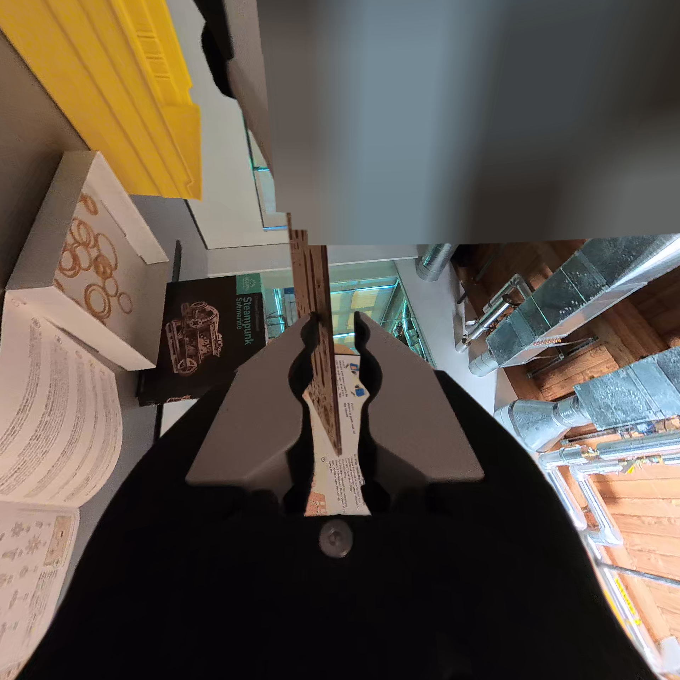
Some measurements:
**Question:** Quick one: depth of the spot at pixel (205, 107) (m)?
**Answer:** 2.29 m

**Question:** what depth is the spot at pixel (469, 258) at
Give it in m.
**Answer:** 3.92 m

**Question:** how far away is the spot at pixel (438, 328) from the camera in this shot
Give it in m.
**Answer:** 3.35 m

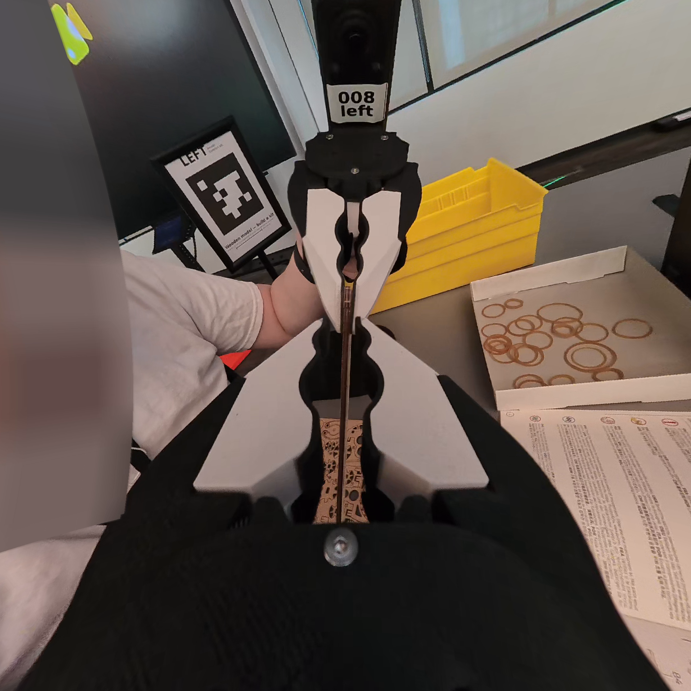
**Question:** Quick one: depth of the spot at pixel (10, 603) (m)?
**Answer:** 0.21 m

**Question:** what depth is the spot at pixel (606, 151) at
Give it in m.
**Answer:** 2.07 m

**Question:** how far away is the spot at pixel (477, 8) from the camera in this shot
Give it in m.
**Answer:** 1.86 m

